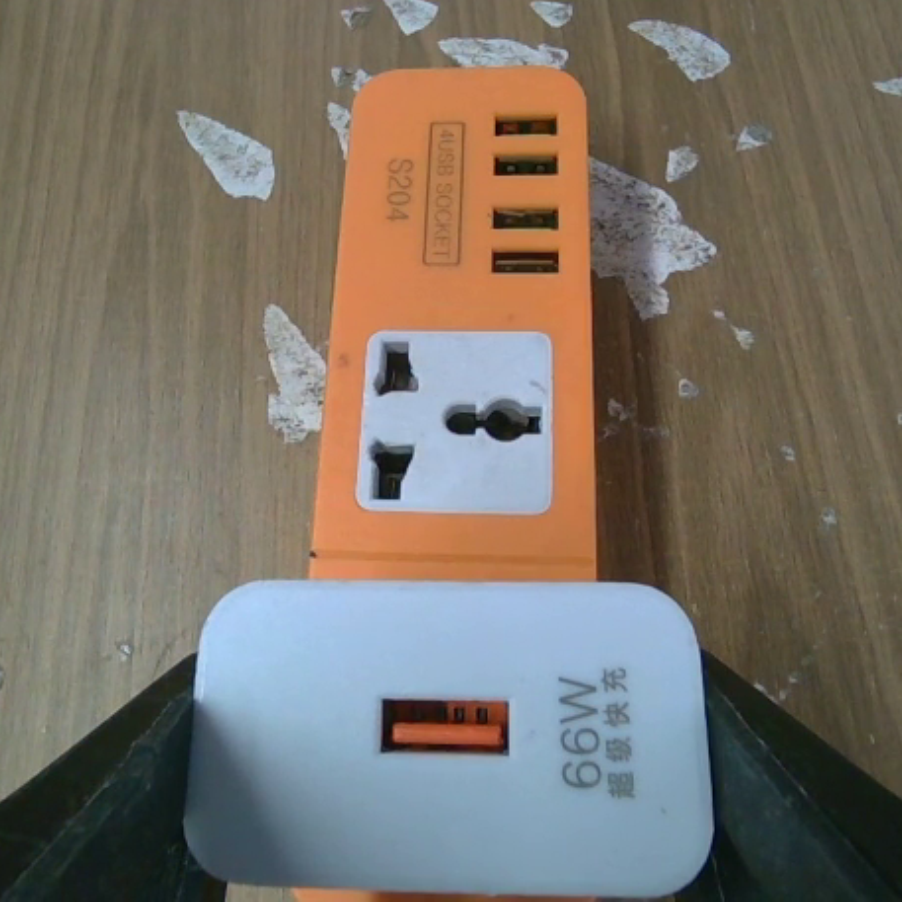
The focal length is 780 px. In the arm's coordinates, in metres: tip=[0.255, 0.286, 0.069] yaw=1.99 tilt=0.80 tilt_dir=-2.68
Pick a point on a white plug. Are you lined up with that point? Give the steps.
White plug: at (451, 713)
Going straight down, the gripper lands at: (447, 696)
Gap right in the image ~ 0.001 m
Gap up in the image ~ -0.002 m
Image right, in the arm's axes = (cos(yaw), sin(yaw)) = (cos(1.99), sin(1.99)) = (-0.407, 0.913)
Image up, in the arm's axes = (-sin(yaw), cos(yaw)) = (-0.913, -0.407)
Move = gap right * image right + gap up * image up = 0.001 * (-0.407, 0.913) + (-0.002) * (-0.913, -0.407) = (0.001, 0.002) m
Goal = tip + move = (0.255, 0.286) + (0.001, 0.002) = (0.256, 0.288) m
Length of the move = sqrt(0.001**2 + 0.002**2) = 0.002 m
Lined up (within 0.02 m)? 0.002 < 0.02, so yes
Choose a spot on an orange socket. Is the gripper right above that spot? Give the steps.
Orange socket: at (460, 251)
Going straight down, the gripper lands at: (447, 696)
Gap right in the image ~ 0.002 m
Gap up in the image ~ 0.081 m
Image right, in the arm's axes = (cos(yaw), sin(yaw)) = (cos(1.99), sin(1.99)) = (-0.407, 0.913)
Image up, in the arm's axes = (-sin(yaw), cos(yaw)) = (-0.913, -0.407)
Move = gap right * image right + gap up * image up = 0.002 * (-0.407, 0.913) + 0.081 * (-0.913, -0.407) = (-0.075, -0.031) m
Goal = tip + move = (0.255, 0.286) + (-0.075, -0.031) = (0.180, 0.255) m
Length of the move = sqrt((-0.075)**2 + (-0.031)**2) = 0.081 m
Lined up (within 0.02 m)? 0.081 >= 0.02, so no
